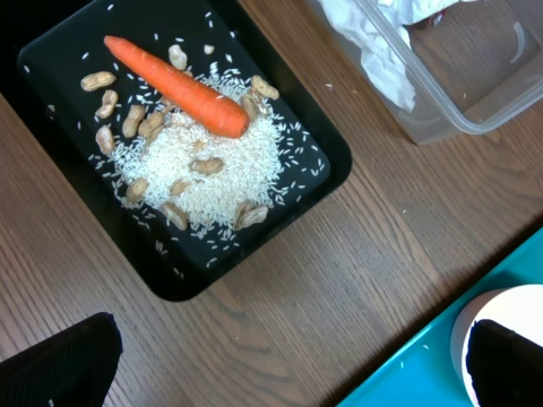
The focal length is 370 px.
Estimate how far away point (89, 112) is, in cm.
31.0
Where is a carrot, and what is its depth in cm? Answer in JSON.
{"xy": [175, 85], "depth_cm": 28.8}
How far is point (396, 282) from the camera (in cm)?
32.5
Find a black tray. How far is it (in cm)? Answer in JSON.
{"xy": [34, 57], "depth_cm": 31.2}
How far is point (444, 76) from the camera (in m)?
0.338
